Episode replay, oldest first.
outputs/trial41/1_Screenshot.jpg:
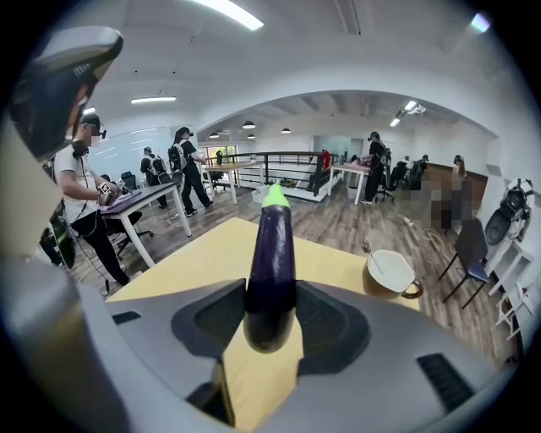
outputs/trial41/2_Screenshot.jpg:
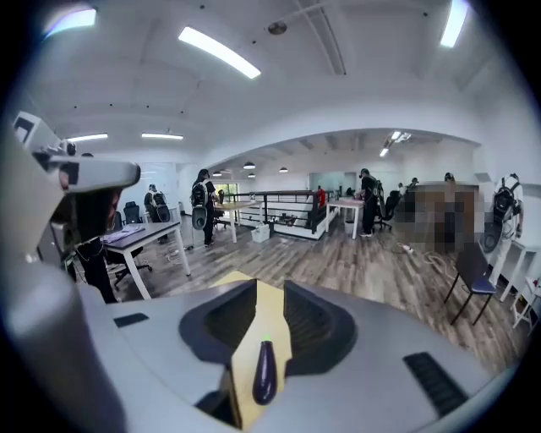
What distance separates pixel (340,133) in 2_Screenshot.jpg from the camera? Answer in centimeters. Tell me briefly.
Its depth is about 212 cm.
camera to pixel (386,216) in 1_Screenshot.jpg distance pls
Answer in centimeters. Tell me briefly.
Pixel (386,216) in 1_Screenshot.jpg sits about 212 cm away.
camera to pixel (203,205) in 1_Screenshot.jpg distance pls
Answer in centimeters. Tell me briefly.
279 cm from the camera.
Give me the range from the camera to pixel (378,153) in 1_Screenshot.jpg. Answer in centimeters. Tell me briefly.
It's roughly 209 cm from the lens.
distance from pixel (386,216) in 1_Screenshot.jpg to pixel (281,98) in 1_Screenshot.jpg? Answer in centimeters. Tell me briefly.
Best guess: 337 cm.
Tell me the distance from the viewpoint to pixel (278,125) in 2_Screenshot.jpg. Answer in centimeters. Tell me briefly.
It's 271 cm away.
